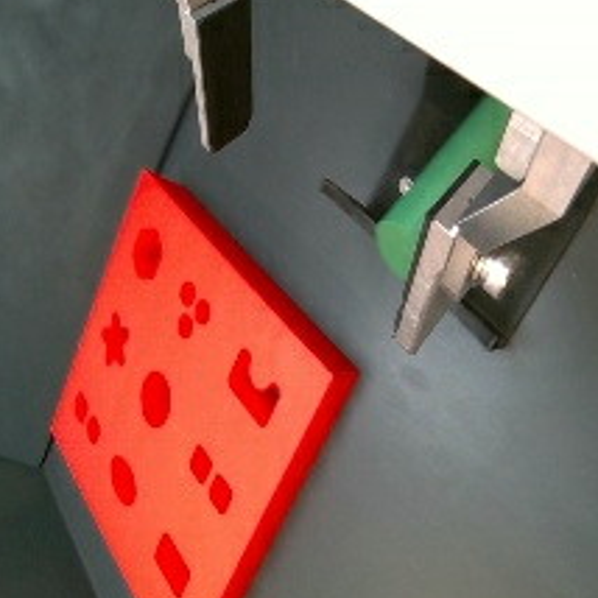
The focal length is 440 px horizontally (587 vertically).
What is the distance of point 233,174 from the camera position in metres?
0.40

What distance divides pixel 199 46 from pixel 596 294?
9.75 inches

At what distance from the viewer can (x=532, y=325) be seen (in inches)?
10.97

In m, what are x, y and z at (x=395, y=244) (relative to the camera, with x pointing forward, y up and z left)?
(0.241, 0.022, -0.052)

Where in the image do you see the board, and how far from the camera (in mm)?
(185, 420), 349 mm

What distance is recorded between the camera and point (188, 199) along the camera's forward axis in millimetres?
401

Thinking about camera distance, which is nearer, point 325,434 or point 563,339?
point 563,339

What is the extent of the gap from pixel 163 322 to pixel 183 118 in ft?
0.55

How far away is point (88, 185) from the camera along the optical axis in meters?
0.43

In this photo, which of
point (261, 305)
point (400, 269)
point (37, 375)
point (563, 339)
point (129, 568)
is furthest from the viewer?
point (37, 375)

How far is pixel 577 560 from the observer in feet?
0.86

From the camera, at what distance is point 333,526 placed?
1.102ft

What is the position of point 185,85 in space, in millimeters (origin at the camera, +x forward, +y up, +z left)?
(421, 156, 110)

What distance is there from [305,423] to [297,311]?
0.08 metres

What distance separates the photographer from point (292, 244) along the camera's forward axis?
0.37 meters

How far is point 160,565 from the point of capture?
357 mm

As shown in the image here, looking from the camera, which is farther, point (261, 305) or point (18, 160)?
point (18, 160)

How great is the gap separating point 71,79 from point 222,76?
12.54 inches
